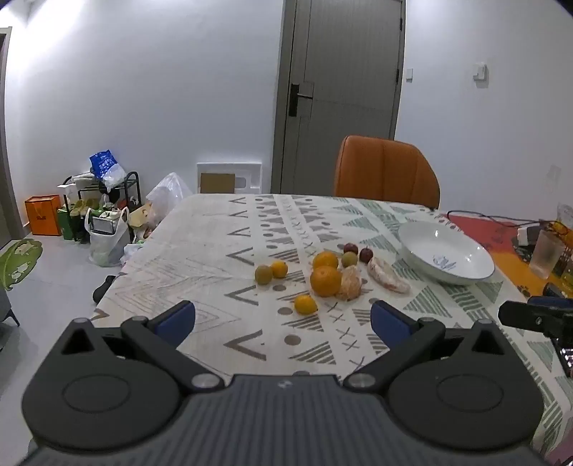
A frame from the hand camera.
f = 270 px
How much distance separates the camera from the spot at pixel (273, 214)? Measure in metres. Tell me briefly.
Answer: The depth of the spot at pixel (273, 214) is 0.576 metres.
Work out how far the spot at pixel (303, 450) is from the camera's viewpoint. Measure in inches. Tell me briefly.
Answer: From the viewpoint of this photo, the spot at pixel (303, 450) is 1.5 inches away.
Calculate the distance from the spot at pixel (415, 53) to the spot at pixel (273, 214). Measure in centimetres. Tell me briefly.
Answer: The distance from the spot at pixel (415, 53) to the spot at pixel (273, 214) is 171.3 centimetres.
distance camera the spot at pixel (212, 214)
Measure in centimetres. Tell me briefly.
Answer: The distance from the camera to the spot at pixel (212, 214) is 55.4 centimetres.
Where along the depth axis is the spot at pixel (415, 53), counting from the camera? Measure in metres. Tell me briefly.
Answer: The spot at pixel (415, 53) sits 1.337 metres from the camera.
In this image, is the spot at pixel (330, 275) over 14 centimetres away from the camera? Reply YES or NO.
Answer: YES
